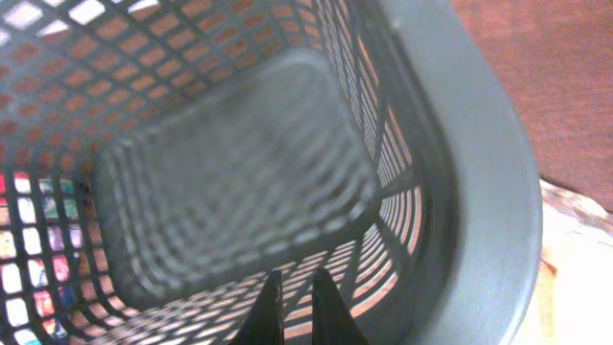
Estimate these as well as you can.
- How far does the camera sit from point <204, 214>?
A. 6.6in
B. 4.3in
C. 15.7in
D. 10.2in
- C.
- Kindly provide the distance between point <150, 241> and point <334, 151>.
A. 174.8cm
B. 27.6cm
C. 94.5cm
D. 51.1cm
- B.
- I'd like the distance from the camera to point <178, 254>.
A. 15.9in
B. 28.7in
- A.
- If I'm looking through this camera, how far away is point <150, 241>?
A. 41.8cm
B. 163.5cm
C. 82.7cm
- A.
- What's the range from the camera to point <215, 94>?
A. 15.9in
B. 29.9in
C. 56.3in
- A.
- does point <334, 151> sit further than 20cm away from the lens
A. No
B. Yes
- B.
